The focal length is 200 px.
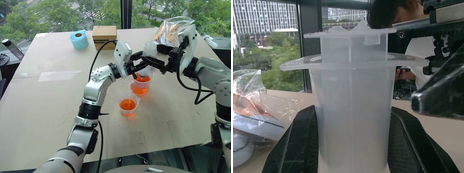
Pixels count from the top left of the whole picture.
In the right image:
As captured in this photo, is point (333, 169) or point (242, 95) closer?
point (333, 169)

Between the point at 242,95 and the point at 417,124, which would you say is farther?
the point at 242,95

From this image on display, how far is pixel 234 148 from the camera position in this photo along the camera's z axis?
0.283m

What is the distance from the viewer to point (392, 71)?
0.080 meters

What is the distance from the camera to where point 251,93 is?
1.243ft

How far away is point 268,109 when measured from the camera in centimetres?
34.8

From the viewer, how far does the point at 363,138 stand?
0.082 meters

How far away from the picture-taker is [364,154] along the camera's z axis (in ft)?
0.277

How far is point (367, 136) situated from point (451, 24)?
73mm

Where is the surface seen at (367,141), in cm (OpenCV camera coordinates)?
(0.8, 2.3, 8.2)

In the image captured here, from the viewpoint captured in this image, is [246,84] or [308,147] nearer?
[308,147]

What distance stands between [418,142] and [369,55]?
0.035 metres

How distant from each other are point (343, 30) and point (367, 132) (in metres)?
0.042

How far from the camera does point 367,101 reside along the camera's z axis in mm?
78

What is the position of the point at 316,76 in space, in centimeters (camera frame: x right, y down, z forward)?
(-1.3, -0.4, 8.2)

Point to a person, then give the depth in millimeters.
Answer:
(395, 5), 898 millimeters

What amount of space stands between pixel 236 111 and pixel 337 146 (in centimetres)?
31.7

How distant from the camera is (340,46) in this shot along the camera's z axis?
0.076 m
